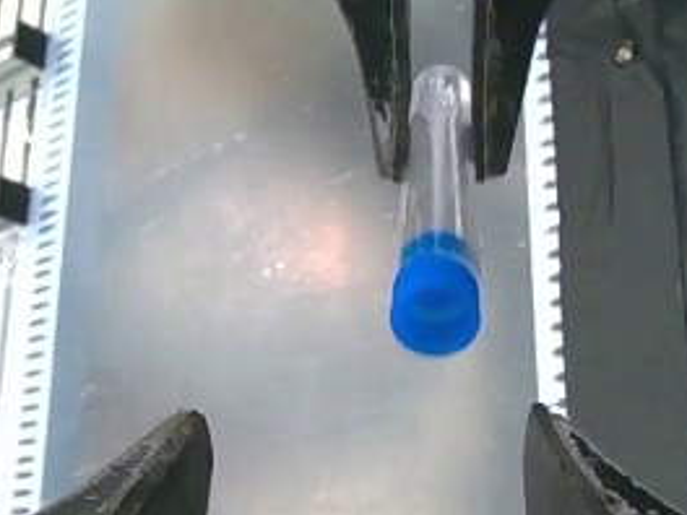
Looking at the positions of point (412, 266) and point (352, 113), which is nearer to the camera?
point (412, 266)

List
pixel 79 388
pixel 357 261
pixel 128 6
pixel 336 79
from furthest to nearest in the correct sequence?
pixel 128 6, pixel 79 388, pixel 336 79, pixel 357 261

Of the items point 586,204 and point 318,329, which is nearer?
point 586,204

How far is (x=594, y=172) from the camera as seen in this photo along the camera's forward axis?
0.439m

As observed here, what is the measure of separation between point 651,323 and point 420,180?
26.4 centimetres

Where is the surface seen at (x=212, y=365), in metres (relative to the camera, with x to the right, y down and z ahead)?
(-0.071, 0.059, 0.559)

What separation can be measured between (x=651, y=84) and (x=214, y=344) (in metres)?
0.270

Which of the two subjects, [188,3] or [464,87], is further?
[188,3]

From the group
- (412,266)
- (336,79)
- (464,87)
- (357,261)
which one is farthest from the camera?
(336,79)

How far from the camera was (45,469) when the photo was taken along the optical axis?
2.055 ft

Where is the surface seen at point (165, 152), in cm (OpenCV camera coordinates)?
(-10.9, -6.4, 63.8)

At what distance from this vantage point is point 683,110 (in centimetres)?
42.3

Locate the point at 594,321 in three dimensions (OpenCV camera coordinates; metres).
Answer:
(0.105, 0.027, 0.421)

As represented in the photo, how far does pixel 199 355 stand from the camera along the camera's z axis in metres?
0.569

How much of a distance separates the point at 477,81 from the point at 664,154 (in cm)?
28.1

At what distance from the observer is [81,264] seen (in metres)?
0.662

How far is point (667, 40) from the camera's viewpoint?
0.435 meters

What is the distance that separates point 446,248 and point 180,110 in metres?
0.514

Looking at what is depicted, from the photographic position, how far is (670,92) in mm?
428

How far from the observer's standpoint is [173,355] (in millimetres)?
581

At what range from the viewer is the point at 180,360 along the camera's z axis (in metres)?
0.577

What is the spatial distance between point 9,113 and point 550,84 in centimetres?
45.4

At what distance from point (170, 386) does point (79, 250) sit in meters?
0.140
